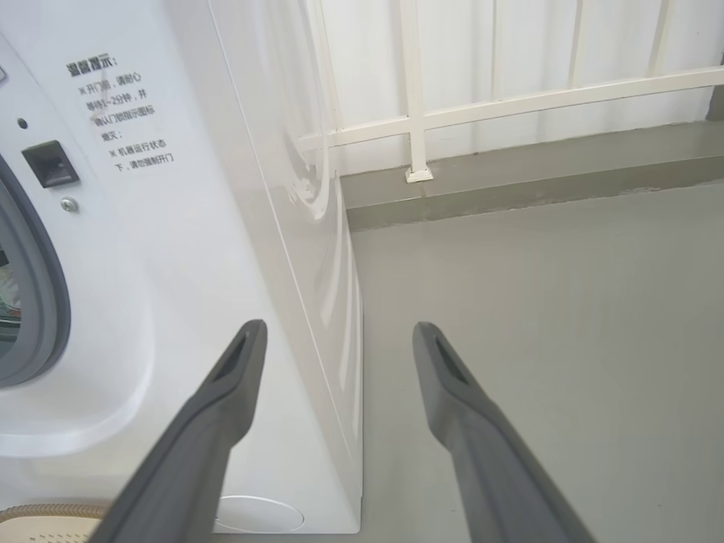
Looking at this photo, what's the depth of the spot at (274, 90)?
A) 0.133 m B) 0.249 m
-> B
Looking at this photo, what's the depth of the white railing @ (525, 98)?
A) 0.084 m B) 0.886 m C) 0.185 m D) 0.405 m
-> B
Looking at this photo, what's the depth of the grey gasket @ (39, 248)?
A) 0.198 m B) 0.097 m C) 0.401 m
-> A
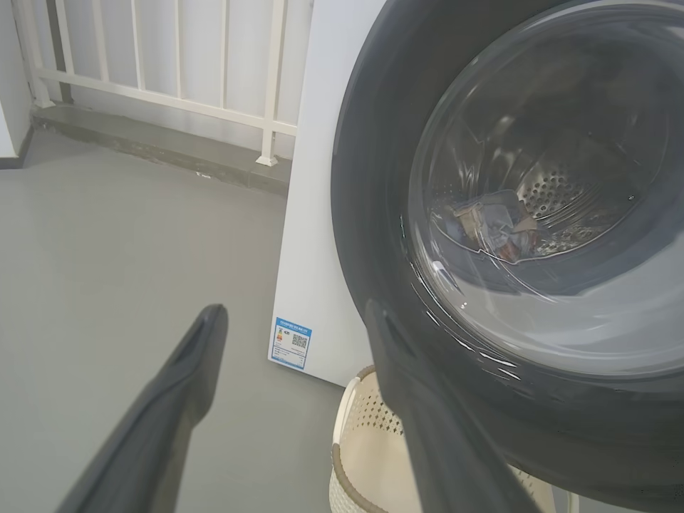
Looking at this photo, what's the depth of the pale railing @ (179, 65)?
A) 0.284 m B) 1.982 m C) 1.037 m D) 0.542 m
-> C
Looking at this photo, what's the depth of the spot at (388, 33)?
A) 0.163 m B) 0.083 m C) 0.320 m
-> C
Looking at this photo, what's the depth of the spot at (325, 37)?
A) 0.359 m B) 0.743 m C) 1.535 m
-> A
